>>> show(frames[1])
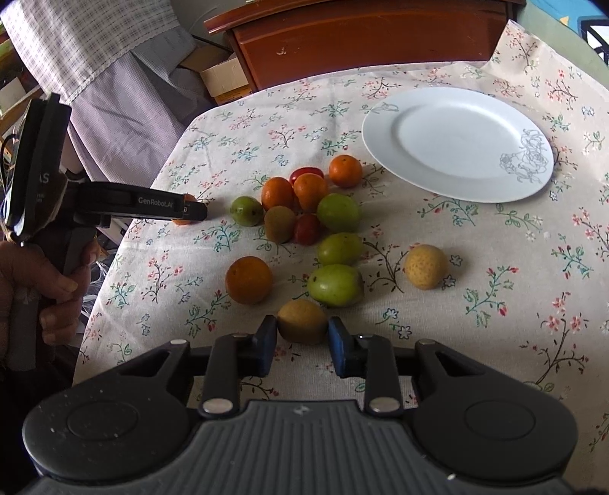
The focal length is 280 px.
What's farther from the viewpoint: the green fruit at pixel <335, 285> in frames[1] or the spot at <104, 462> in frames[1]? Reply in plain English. The green fruit at pixel <335, 285> in frames[1] is further.
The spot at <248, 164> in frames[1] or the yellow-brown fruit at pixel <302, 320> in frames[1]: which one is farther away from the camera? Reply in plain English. Farther: the spot at <248, 164> in frames[1]
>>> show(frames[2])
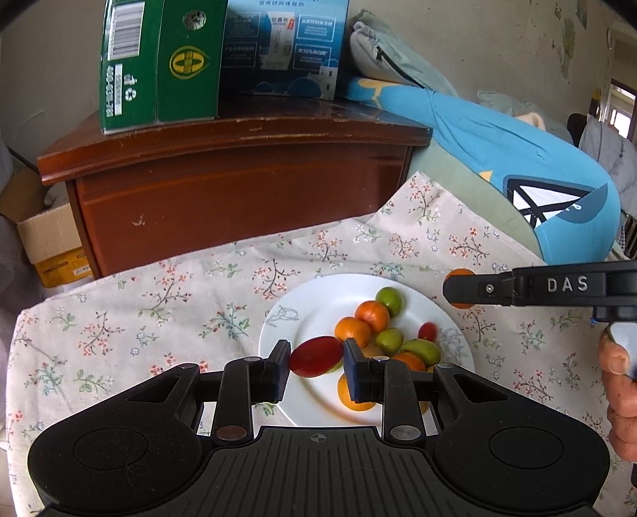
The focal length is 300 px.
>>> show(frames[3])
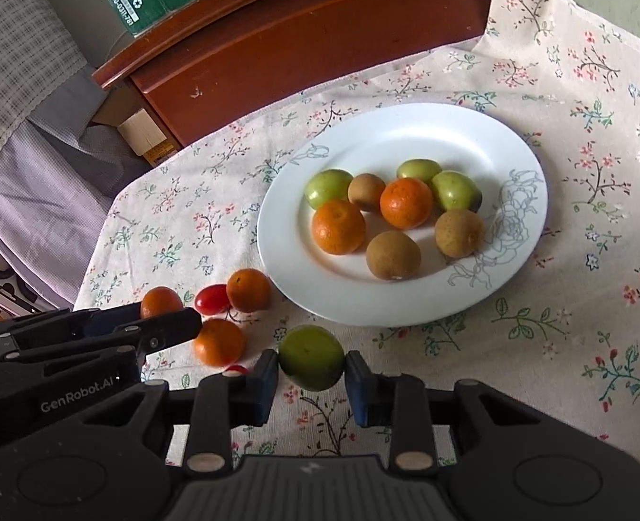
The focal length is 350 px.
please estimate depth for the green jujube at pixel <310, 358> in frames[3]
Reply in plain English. It's 13.5 cm away.
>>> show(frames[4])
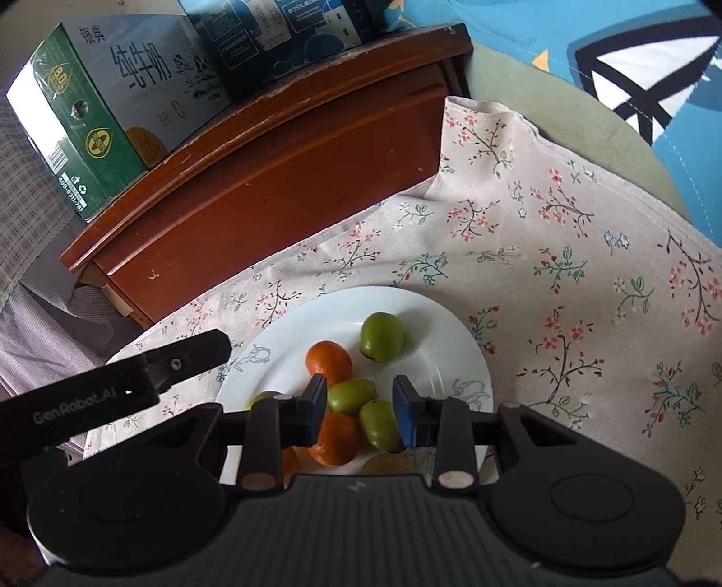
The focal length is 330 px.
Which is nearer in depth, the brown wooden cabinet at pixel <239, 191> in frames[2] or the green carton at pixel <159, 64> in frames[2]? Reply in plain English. I'd say the green carton.
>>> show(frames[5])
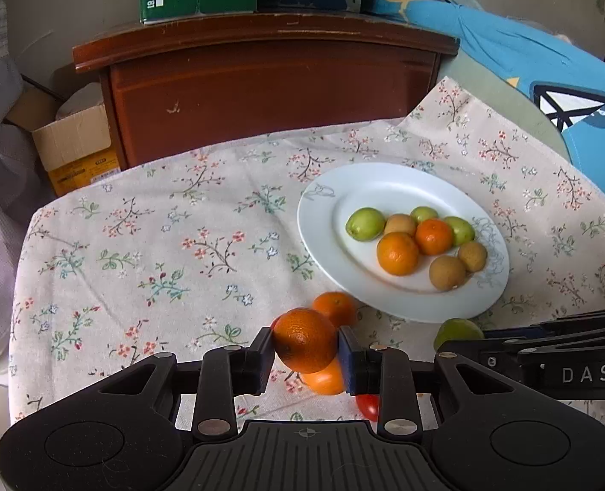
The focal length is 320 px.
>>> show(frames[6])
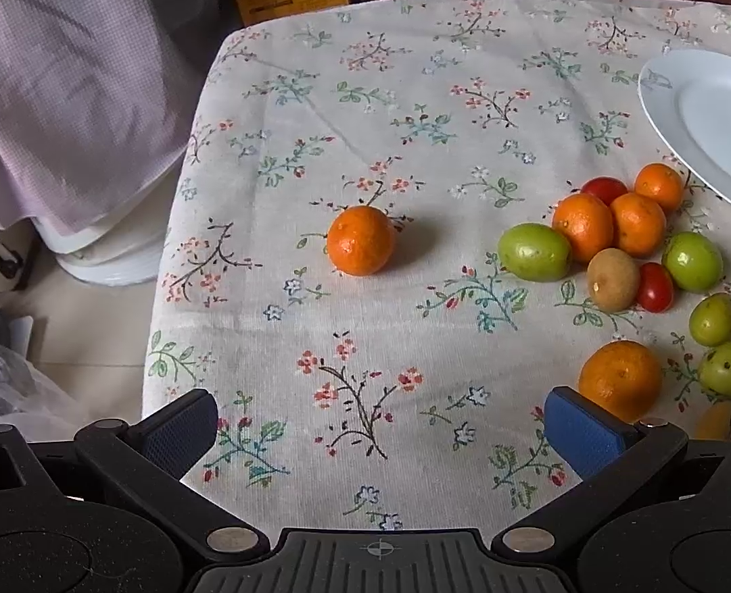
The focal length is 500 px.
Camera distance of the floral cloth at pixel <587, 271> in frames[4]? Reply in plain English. Close to 19.6 cm.
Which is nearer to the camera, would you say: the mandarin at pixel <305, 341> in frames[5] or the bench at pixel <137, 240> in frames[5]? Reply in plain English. The mandarin sits closer.
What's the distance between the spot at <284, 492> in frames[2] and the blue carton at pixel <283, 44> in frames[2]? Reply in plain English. About 57.6 cm apart.
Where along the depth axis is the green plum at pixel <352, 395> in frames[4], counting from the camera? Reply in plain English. The camera is 19.8 cm from the green plum at pixel <352, 395> in frames[4].
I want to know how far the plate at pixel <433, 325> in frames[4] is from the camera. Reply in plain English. 22.1 cm from the camera.
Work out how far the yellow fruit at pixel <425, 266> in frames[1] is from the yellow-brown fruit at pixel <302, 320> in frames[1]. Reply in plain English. About 8.1 cm apart.
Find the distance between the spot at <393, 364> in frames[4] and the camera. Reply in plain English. 22.3 cm, roughly.
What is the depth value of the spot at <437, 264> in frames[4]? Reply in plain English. Roughly 26.1 cm from the viewpoint.
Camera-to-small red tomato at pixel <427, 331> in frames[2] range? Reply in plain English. The camera is 27.6 cm from the small red tomato at pixel <427, 331> in frames[2].
